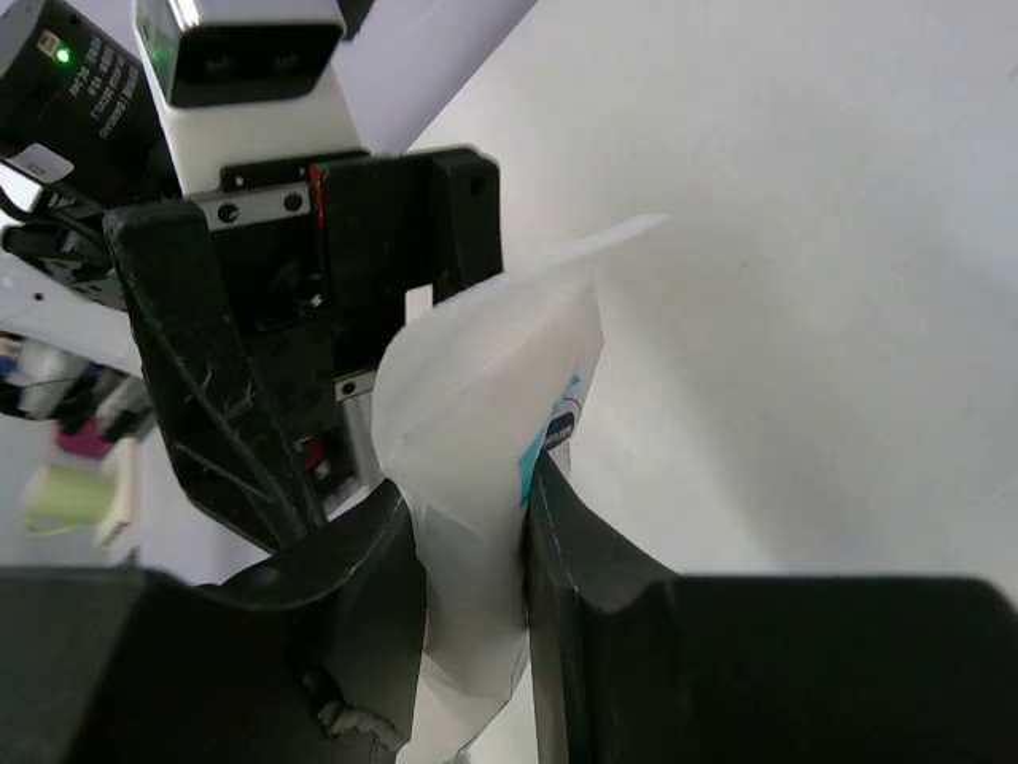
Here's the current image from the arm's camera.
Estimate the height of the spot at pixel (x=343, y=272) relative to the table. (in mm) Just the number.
275

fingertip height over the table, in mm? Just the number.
267

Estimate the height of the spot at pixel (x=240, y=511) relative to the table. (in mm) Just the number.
274

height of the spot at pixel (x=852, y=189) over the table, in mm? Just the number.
0

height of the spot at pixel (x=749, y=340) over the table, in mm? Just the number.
0

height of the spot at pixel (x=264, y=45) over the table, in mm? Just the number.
332

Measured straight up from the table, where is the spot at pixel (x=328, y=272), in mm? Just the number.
279

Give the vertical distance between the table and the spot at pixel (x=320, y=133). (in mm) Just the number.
301

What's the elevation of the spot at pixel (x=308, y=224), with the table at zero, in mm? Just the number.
290

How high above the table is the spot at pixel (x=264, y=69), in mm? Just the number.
327

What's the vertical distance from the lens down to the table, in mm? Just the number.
373

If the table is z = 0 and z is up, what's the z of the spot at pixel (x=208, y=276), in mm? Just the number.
318

